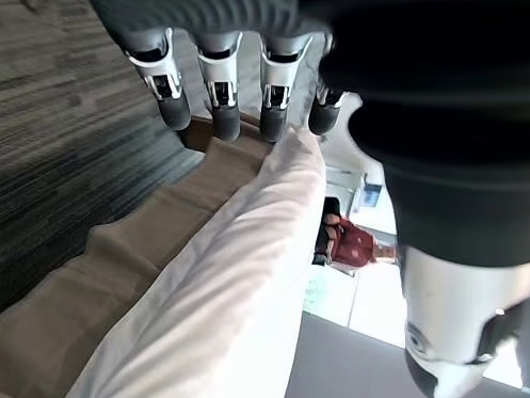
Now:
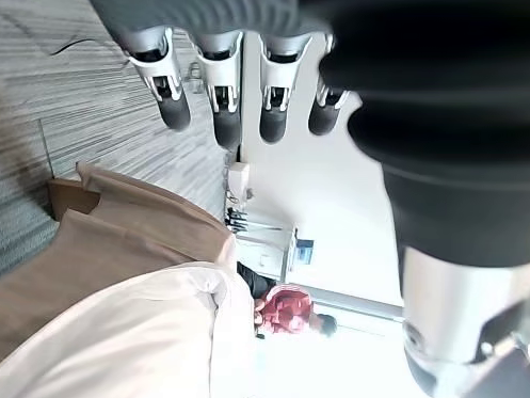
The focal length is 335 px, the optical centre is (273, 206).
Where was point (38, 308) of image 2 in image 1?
[211, 200]
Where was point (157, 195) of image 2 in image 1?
hidden
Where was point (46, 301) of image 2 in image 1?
[213, 196]
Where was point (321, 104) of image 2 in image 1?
on the gripper
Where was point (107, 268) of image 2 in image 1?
[241, 181]
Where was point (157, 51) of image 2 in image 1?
on the gripper
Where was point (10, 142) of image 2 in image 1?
hidden
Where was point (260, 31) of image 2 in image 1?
on the gripper
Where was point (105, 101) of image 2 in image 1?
hidden
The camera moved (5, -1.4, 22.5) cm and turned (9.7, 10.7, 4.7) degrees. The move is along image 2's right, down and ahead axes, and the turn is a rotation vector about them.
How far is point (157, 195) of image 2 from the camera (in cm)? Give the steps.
Same point in image 1: hidden, so can't triangulate
Depth by eye: about 77.2 cm
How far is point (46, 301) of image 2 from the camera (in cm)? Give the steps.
Same point in image 1: (213, 196)
Lens distortion: small
Corrected for the turn = (213, 196) rotated by (-9.7, -10.7, -4.7) degrees = (146, 262)
Disparity in x = 146 - 46 = 100 px
Pixels from centre = 146 - 273 = -127 px
Depth = (focal length * move right - pixels from centre * move ahead) / disparity = (335 * 5 - (-127) * 22.5) / 100 = (1675 - (-2857.5)) / 100 = 4532.5 / 100 = 45.3 cm
